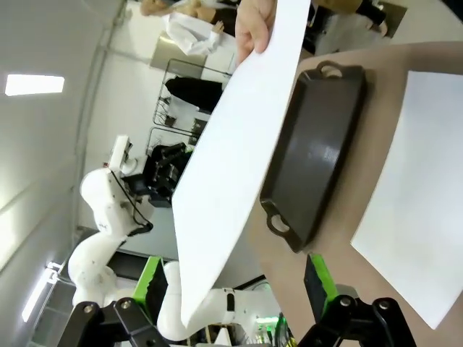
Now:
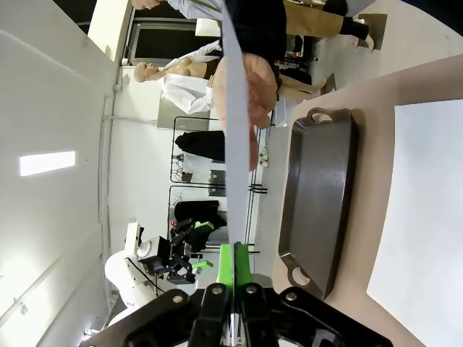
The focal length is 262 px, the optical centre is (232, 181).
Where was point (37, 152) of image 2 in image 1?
[26, 73]
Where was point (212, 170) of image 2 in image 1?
[196, 119]
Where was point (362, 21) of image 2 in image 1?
[381, 7]
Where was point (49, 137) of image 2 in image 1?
[41, 60]
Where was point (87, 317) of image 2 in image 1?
[49, 252]
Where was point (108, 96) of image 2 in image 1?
[107, 28]
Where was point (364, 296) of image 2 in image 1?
[348, 247]
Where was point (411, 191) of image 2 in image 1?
[413, 150]
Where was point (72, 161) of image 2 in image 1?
[60, 88]
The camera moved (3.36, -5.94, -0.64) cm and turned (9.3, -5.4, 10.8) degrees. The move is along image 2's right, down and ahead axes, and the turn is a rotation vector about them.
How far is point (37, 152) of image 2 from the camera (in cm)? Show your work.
In image 1: (26, 73)
Lens distortion: too large to triangulate
Depth by eye ≈ 205.7 cm
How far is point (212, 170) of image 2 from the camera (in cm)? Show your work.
In image 1: (196, 119)
Lens distortion: small
Corrected for the turn = (196, 119) rotated by (-9.3, 5.4, -10.8) degrees = (215, 168)
Shift in x = 215 - 212 = 3 px, too small to triangulate
Depth by eye ≈ 416.7 cm
